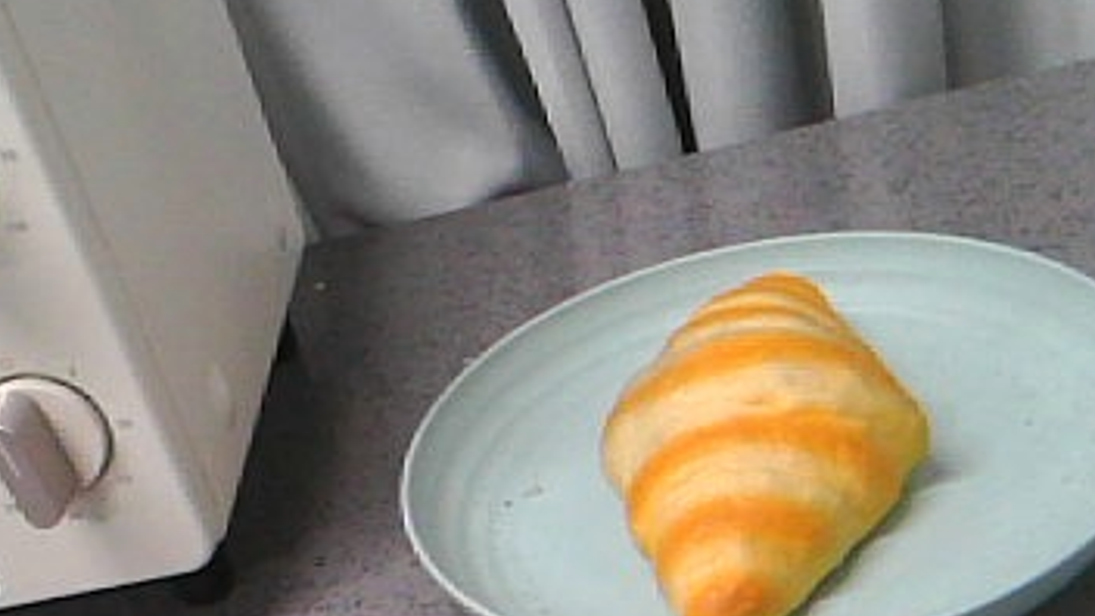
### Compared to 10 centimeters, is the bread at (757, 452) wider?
no

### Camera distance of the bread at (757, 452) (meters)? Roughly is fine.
0.37 meters

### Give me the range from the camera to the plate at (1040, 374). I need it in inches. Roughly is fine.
16 inches

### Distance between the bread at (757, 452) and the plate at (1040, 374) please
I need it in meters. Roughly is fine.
0.10 meters

